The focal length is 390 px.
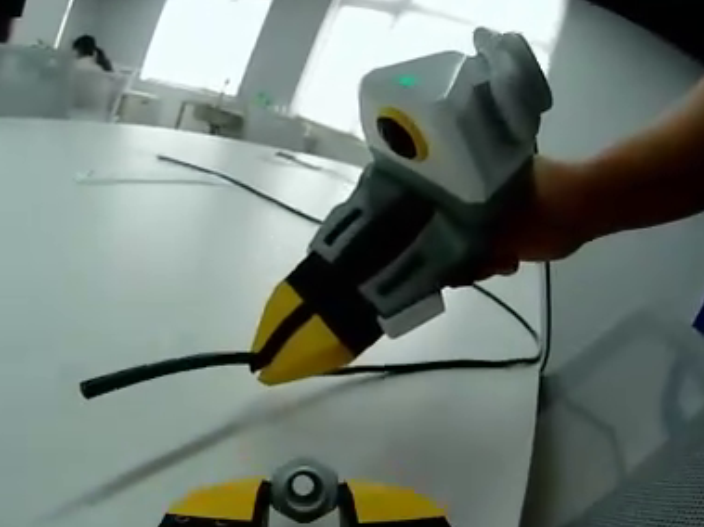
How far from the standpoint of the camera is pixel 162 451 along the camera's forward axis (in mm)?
147

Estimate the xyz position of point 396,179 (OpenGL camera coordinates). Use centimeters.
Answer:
(2.4, 4.5, -20.7)

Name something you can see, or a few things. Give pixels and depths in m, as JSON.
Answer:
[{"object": "gland", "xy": [305, 488], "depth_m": 0.113}]

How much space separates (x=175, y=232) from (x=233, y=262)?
0.076 metres

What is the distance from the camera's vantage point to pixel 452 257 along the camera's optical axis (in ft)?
0.594

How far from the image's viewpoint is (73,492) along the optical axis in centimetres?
10.5

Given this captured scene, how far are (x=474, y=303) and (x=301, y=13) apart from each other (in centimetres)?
340.8

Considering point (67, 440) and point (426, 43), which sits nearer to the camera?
point (67, 440)

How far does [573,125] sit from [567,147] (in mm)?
160

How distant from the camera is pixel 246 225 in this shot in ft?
1.604

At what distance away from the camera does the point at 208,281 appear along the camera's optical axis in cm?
31.5

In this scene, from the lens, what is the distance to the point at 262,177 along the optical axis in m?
0.850

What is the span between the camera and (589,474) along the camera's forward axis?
0.797 feet

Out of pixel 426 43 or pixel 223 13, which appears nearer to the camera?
pixel 426 43

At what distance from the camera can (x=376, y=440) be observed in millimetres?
218

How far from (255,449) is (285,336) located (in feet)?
0.198

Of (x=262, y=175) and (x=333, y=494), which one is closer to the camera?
(x=333, y=494)

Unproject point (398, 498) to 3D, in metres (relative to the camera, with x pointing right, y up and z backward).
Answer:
(0.014, -0.063, -0.093)
